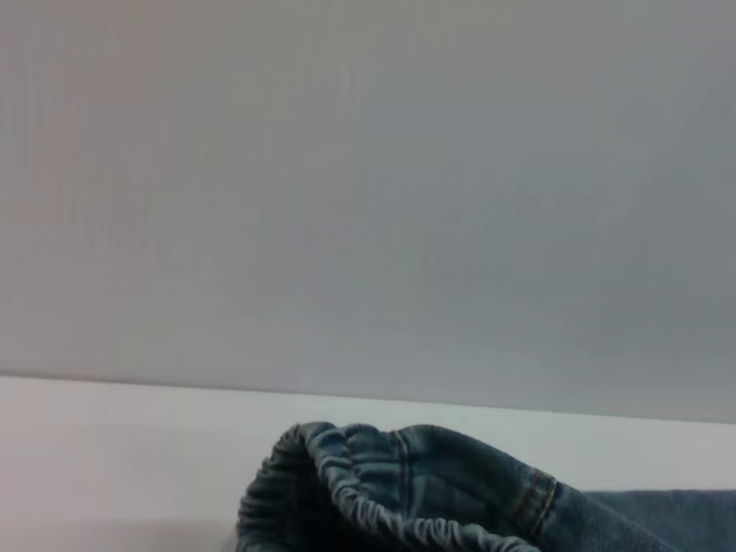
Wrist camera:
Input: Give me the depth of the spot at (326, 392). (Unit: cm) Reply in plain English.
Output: The spot at (326, 392) sits 42.5 centimeters from the camera.
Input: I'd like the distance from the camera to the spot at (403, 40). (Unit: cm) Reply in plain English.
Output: The spot at (403, 40) is at a depth of 30.8 centimeters.
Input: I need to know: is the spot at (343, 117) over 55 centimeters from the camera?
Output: Nope
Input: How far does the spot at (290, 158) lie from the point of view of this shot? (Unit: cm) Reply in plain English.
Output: From where the picture was taken, the spot at (290, 158) is about 33.3 centimeters away.
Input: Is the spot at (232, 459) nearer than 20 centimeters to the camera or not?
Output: Nope
